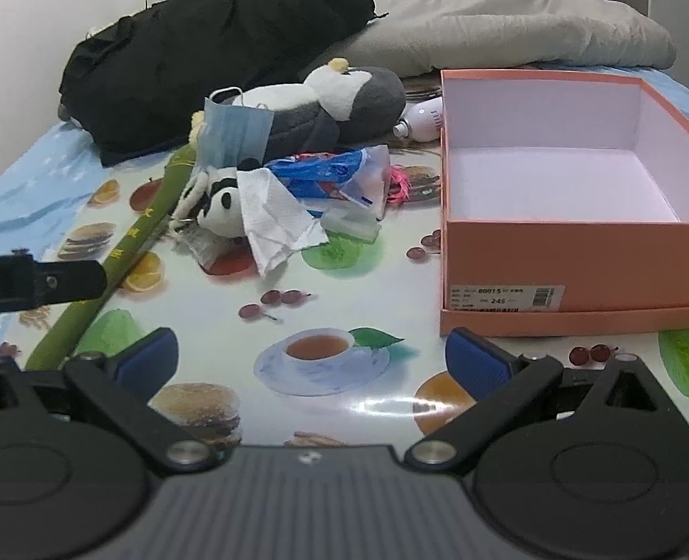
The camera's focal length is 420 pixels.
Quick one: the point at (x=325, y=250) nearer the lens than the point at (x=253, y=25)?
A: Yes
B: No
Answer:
A
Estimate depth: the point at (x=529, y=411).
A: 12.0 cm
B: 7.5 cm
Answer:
B
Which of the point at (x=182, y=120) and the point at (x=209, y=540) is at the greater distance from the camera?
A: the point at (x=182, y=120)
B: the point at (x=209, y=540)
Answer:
A
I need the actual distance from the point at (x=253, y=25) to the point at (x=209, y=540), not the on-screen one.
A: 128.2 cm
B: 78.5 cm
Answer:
B
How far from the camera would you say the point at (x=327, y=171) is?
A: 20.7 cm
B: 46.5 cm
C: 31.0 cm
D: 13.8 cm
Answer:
B
